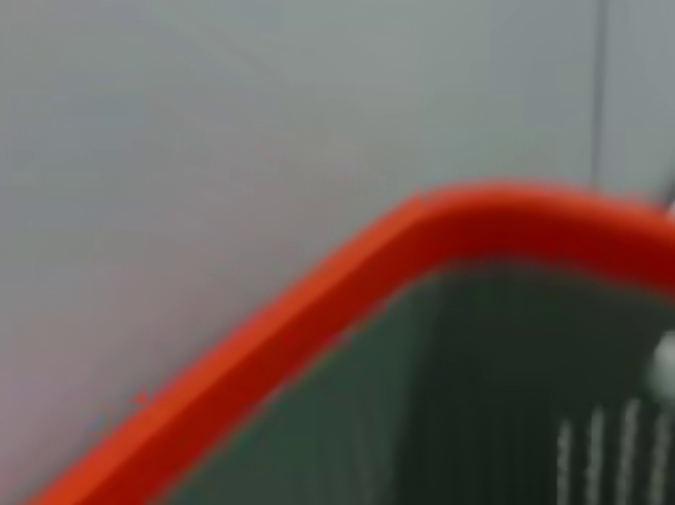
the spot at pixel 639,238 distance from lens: 36.9cm
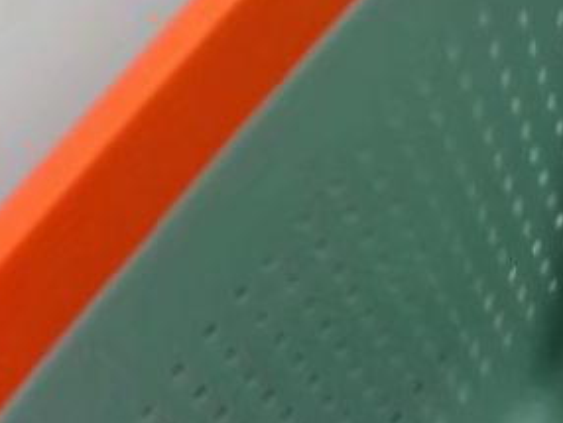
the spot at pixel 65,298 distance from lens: 21.4cm
